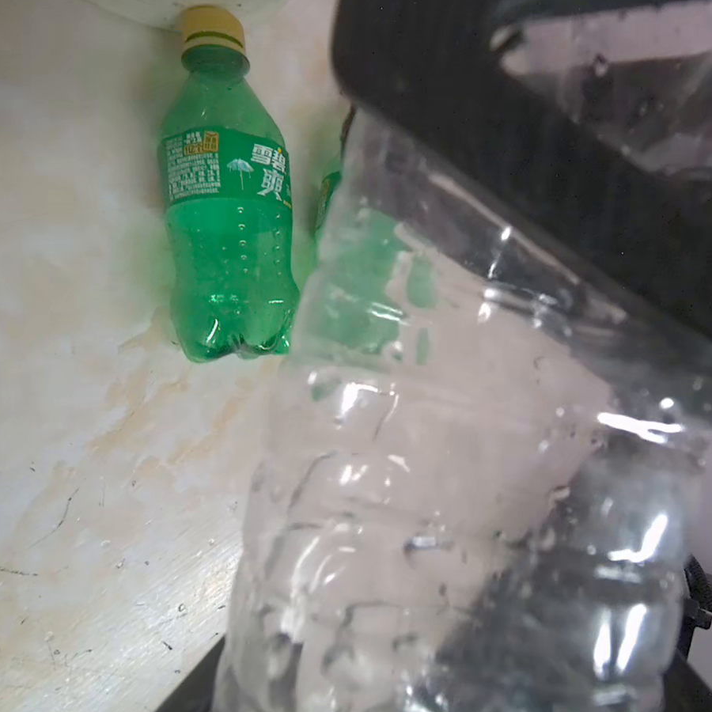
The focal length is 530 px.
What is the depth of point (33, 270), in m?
0.238
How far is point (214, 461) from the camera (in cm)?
29.1
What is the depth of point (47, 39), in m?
0.245
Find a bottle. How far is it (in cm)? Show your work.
Location: (225, 159)
Edges: (213, 6), (239, 353)
Size in pixels = sqrt((239 - 213)**2 + (353 - 6)**2) = 348 px
True size ~ 16.1 cm
Depth = focal length * true size / size in pixels = 530 * 16.1 / 348 = 24.5 cm
